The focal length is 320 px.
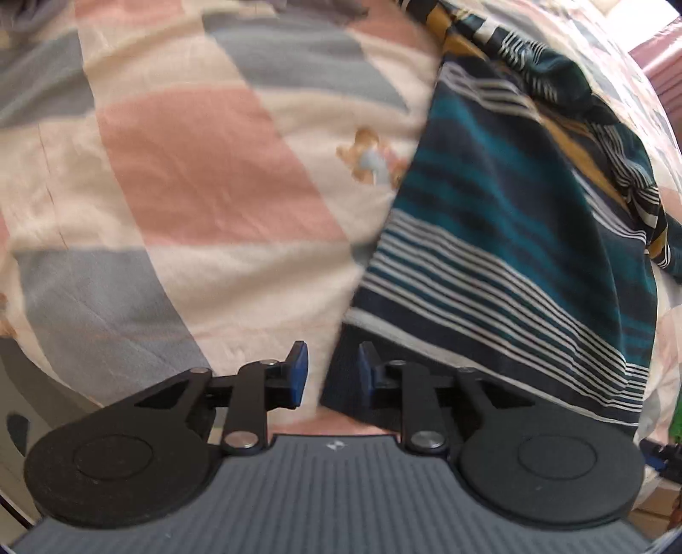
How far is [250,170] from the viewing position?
0.806 feet

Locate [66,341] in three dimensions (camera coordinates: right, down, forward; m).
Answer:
(-0.223, 0.058, 0.188)

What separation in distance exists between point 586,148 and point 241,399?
0.567 m

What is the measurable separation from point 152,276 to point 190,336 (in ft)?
0.184

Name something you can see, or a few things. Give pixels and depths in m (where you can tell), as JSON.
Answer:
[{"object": "checked bedspread", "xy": [192, 162], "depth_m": 0.236}, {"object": "striped garment", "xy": [503, 239]}]

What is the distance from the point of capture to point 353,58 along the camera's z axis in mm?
292

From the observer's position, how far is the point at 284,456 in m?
0.055

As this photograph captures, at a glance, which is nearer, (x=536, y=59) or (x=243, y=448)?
(x=243, y=448)

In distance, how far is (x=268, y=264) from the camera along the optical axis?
241 millimetres

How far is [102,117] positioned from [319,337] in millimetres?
290

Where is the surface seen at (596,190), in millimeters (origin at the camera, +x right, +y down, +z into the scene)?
(404, -125, 352)

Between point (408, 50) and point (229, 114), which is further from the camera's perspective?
point (408, 50)

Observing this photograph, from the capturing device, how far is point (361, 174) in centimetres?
26.5

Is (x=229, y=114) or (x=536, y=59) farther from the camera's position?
(x=536, y=59)

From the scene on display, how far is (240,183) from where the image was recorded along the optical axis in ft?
0.799

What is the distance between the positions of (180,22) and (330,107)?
0.224 meters

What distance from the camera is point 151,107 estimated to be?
23.1 centimetres

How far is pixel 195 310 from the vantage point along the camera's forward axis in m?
0.223
